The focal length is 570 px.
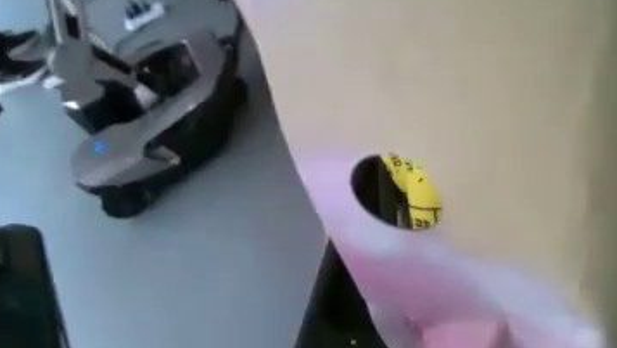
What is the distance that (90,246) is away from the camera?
175.4 cm

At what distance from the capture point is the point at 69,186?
1.99 meters

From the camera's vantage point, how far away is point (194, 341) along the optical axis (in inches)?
54.79

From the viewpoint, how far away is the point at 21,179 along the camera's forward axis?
2.12m

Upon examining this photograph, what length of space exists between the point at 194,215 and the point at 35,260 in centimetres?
100.1

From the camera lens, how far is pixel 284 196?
62.68 inches

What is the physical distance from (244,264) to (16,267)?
0.85 metres

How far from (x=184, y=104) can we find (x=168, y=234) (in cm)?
37.5

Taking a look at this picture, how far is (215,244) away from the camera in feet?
5.17

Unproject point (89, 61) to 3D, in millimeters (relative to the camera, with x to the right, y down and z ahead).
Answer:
(-614, -316, 1668)

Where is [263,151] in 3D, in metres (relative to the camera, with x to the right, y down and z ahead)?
(-0.134, -0.067, 1.746)

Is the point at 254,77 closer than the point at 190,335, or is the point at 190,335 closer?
the point at 190,335

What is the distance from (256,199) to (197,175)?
26.4 centimetres

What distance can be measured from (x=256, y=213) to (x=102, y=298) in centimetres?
47.6

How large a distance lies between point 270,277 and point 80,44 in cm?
82.9

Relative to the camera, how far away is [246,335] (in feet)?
4.44

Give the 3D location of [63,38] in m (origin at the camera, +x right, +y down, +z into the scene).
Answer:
(-0.657, -0.363, 1.605)

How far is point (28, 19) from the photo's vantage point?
2901mm

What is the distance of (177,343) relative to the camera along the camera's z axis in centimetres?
140.7
